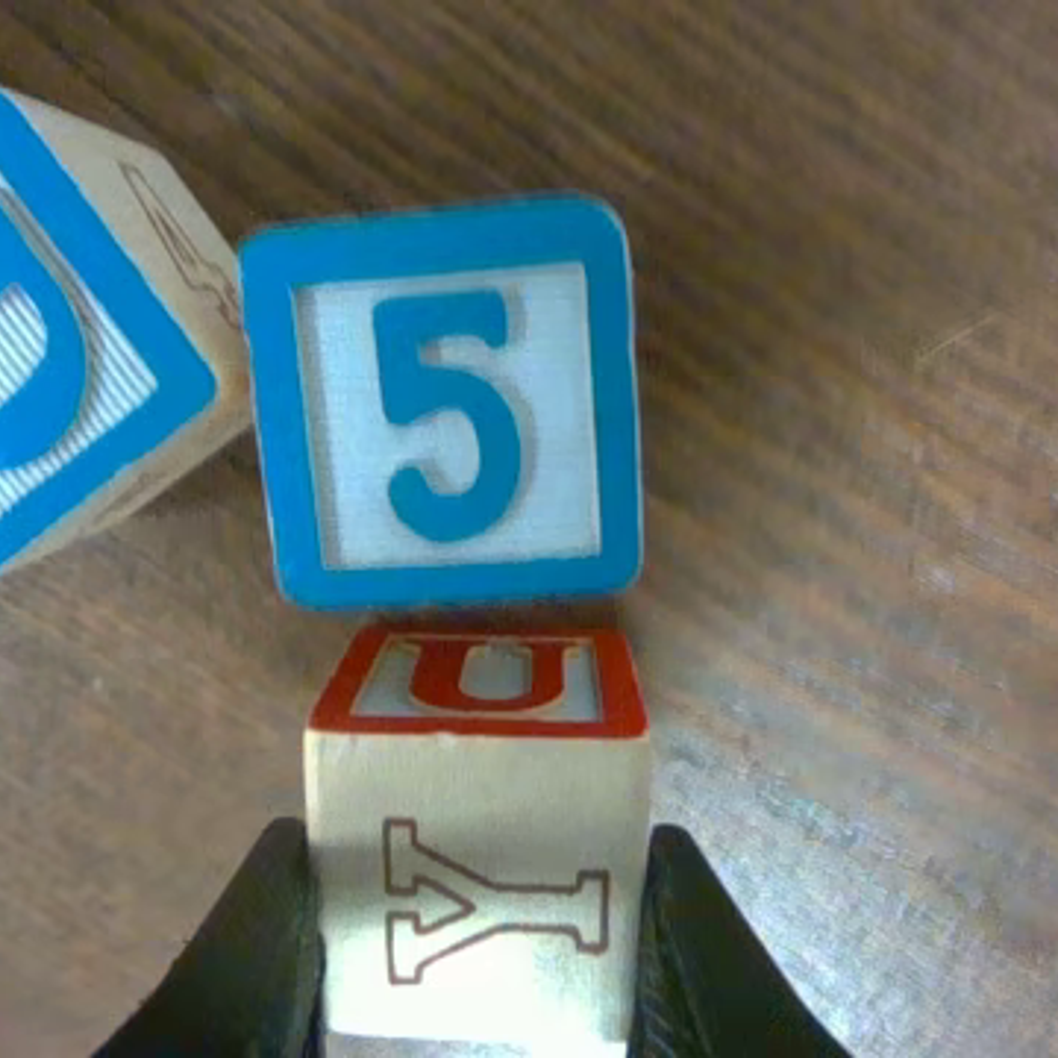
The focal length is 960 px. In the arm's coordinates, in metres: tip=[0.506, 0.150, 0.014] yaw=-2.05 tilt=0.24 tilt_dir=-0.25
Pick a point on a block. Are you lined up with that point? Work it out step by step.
Block: at (474, 762)
Going straight down, the gripper lands at: (474, 875)
Offset right in the picture ≈ 0.001 m
Offset up in the picture ≈ 0.018 m
Picture right, in the arm's axes = (cos(yaw), sin(yaw)) = (cos(-2.05), sin(-2.05)) = (-0.461, -0.887)
Picture up, in the arm's axes = (-sin(yaw), cos(yaw)) = (0.887, -0.461)
Move = offset right × picture right + offset up × picture up = 0.001 × (-0.461, -0.887) + 0.018 × (0.887, -0.461) = (0.016, -0.009) m
New position = tip + move = (0.506, 0.150) + (0.016, -0.009) = (0.522, 0.141) m
Distance to move = √(0.016² + (-0.009)²) = 0.018 m
Lined up (within 0.02 m)? 0.018 < 0.02, so yes
